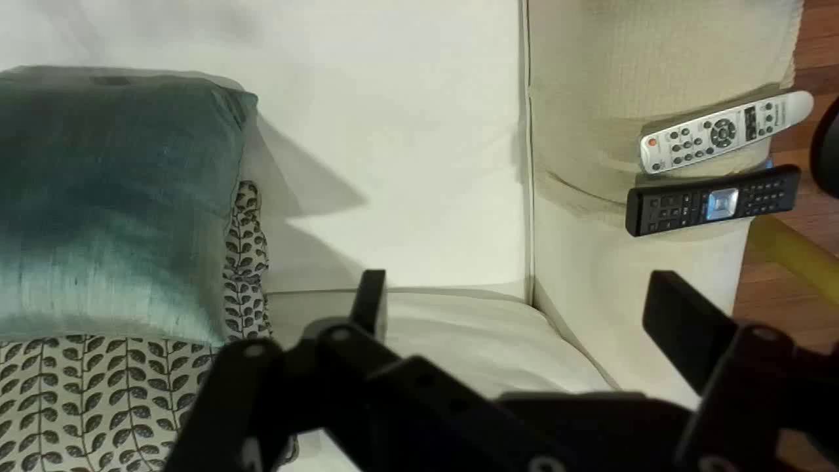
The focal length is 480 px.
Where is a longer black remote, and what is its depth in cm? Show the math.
Pixel: (680, 205)
Edge pixels: (626, 213), (796, 187)
Size in the image = sqrt((796 - 626)^2 + (213 - 187)^2) = 172 px
Real size: about 19.0 cm
Distance from the camera = focal length * real size / size in the image = 480 * 19.0 / 172 = 53.0 cm
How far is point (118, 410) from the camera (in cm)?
51.4
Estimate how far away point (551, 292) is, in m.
0.767
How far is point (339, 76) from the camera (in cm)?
65.6
